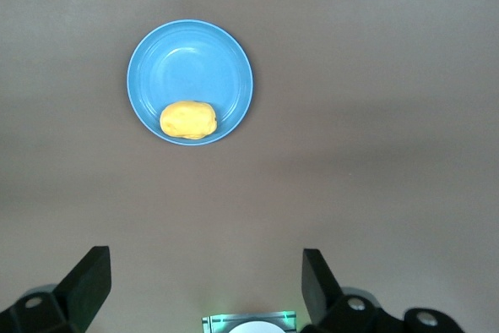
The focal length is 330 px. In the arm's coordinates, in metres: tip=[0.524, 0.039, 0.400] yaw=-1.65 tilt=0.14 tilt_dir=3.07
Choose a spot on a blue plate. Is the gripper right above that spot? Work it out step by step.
Blue plate: at (188, 60)
Going straight down, the gripper lands at: (221, 111)
Gap right in the image ~ -0.050 m
Gap up in the image ~ 0.083 m
Image right, in the arm's axes = (cos(yaw), sin(yaw)) = (cos(-1.65), sin(-1.65)) = (-0.079, -0.997)
Image up, in the arm's axes = (-sin(yaw), cos(yaw)) = (0.997, -0.079)
Move = gap right * image right + gap up * image up = -0.050 * (-0.079, -0.997) + 0.083 * (0.997, -0.079) = (0.087, 0.043) m
Target = tip + move = (0.524, 0.039) + (0.087, 0.043) = (0.611, 0.082) m
Length of the move = sqrt(0.087**2 + 0.043**2) = 0.097 m
Lined up (within 0.02 m)? 0.097 >= 0.02, so no
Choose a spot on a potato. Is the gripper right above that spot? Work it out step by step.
Potato: at (187, 119)
Going straight down, the gripper lands at: (221, 111)
Gap right in the image ~ -0.052 m
Gap up in the image ~ -0.004 m
Image right, in the arm's axes = (cos(yaw), sin(yaw)) = (cos(-1.65), sin(-1.65)) = (-0.079, -0.997)
Image up, in the arm's axes = (-sin(yaw), cos(yaw)) = (0.997, -0.079)
Move = gap right * image right + gap up * image up = -0.052 * (-0.079, -0.997) + (-0.004) * (0.997, -0.079) = (0.000, 0.052) m
Target = tip + move = (0.524, 0.039) + (0.000, 0.052) = (0.524, 0.091) m
Length of the move = sqrt(0.000**2 + 0.052**2) = 0.052 m
Lined up (within 0.02 m)? 0.052 >= 0.02, so no
